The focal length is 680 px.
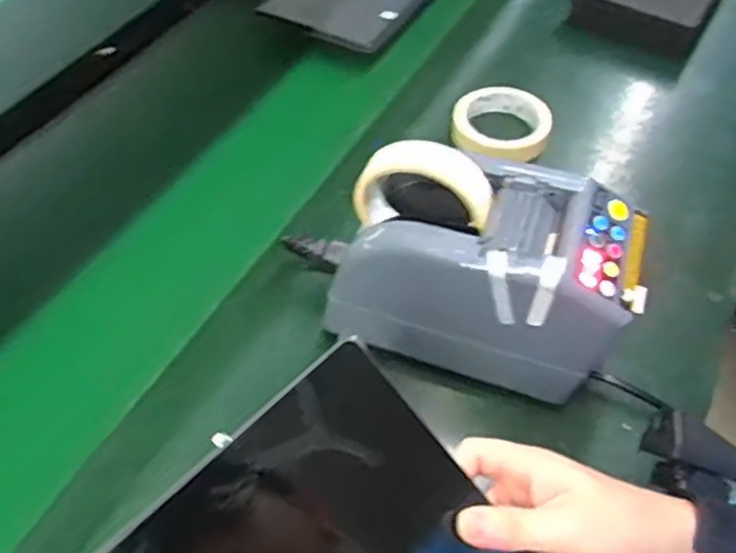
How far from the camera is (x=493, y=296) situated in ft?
1.450

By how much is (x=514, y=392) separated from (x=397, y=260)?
0.464ft

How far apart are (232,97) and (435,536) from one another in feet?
1.871

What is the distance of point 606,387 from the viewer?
51.5 centimetres

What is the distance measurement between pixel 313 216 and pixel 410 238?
209 millimetres

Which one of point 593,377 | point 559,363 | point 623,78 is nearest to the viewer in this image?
point 559,363

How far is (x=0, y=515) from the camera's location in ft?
1.853

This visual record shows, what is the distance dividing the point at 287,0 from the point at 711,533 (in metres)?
0.710

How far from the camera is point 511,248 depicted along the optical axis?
438 mm

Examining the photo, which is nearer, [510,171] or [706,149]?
[510,171]

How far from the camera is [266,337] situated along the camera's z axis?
1.830 ft

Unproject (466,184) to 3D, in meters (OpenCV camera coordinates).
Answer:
(0.065, -0.060, 0.444)

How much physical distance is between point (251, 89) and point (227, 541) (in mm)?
530

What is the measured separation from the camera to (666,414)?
39.3cm

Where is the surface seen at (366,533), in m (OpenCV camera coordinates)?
(-0.002, 0.252, 0.663)

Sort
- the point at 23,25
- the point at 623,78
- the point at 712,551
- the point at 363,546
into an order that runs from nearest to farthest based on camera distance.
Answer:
the point at 712,551 < the point at 363,546 < the point at 623,78 < the point at 23,25

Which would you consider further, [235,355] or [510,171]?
[235,355]

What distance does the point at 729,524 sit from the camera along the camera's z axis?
355 millimetres

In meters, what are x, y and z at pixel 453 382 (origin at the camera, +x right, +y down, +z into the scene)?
(0.067, 0.082, 0.521)

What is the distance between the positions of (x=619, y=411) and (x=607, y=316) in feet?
0.426

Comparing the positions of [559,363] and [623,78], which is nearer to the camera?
[559,363]

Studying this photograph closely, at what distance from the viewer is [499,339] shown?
46.9 centimetres

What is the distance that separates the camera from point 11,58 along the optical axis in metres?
1.017
